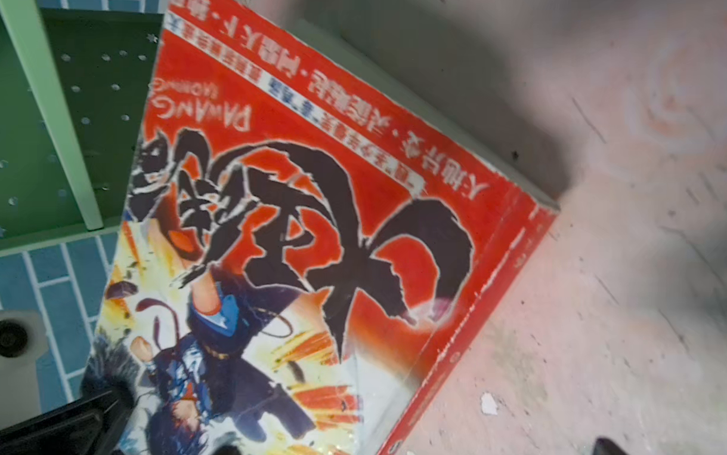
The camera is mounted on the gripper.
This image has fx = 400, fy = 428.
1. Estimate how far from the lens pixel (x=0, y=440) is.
approximately 189 millimeters
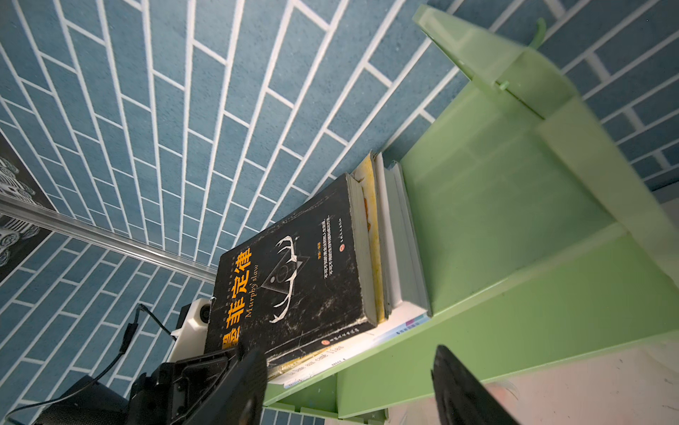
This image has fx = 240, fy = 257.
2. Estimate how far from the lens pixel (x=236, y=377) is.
approximately 76 millimeters
